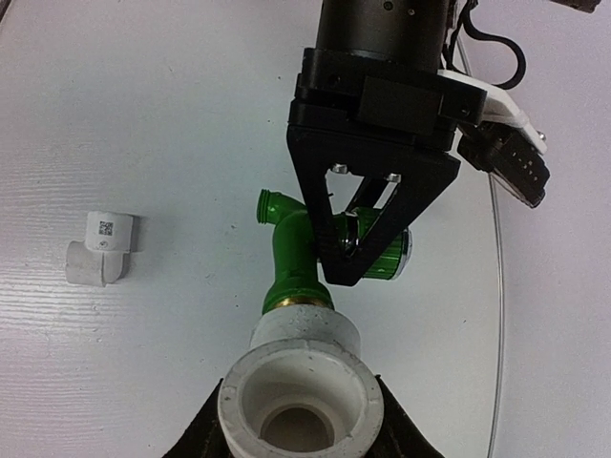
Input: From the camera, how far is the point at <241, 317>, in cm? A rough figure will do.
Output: 29cm
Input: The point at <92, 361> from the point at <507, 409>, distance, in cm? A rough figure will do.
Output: 64cm
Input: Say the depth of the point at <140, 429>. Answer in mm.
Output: 230mm
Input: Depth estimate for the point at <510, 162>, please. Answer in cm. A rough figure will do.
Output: 14cm
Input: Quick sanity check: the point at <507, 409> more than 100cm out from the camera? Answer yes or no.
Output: no
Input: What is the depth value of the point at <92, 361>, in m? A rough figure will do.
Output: 0.22m
